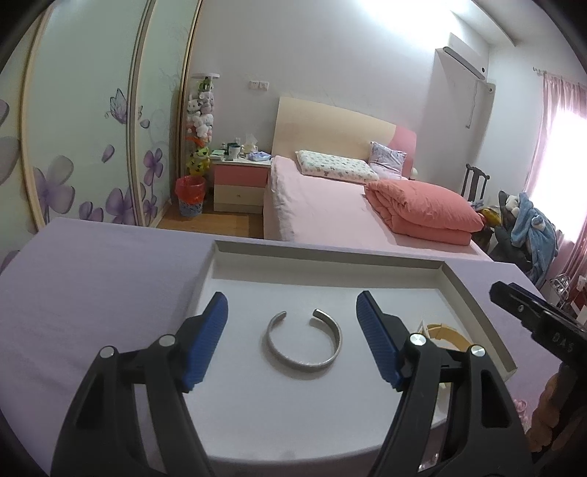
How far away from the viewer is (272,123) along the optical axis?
184.9 cm

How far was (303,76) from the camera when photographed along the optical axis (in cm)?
163.1

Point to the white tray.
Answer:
(470, 294)

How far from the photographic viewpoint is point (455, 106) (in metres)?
1.824

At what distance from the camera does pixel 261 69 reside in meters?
1.558

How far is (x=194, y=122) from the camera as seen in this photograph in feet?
5.126

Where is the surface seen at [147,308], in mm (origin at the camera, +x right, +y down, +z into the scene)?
(-143, 67, 180)

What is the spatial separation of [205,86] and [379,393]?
205.6 centimetres

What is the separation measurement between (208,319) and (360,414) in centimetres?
14.4

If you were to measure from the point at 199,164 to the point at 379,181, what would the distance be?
4.737ft

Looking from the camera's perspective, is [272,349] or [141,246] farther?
[141,246]

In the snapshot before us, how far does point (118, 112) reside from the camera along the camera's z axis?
0.777 metres

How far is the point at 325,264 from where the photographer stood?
0.858ft

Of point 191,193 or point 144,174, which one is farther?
point 191,193

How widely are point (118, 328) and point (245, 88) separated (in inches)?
81.53

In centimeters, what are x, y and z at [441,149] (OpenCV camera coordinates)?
(178.3, -107.7, 211.6)

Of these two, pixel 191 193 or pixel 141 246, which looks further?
pixel 191 193

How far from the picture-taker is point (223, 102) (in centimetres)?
167.5

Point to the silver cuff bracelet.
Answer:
(304, 343)
